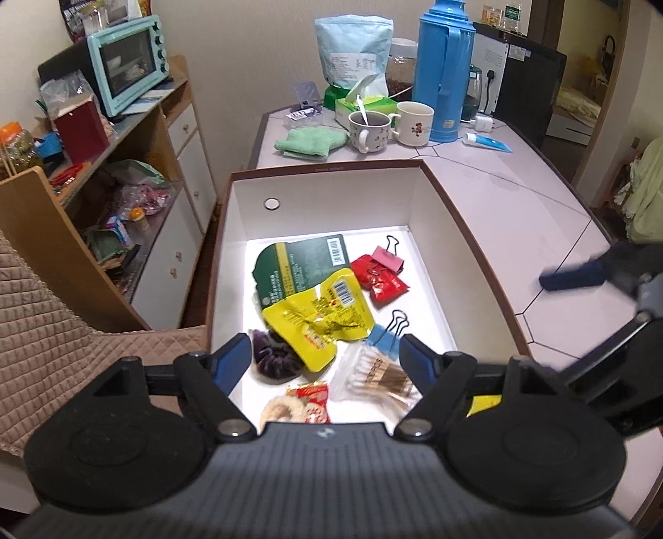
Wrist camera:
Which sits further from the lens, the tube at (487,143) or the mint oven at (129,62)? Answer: the mint oven
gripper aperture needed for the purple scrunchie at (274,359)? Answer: 4.0cm
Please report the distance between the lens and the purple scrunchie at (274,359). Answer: 29.0cm
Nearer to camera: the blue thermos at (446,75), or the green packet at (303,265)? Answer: the green packet
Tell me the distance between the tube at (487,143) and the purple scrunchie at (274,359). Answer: 67.5cm
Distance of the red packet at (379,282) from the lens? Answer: 36.3cm
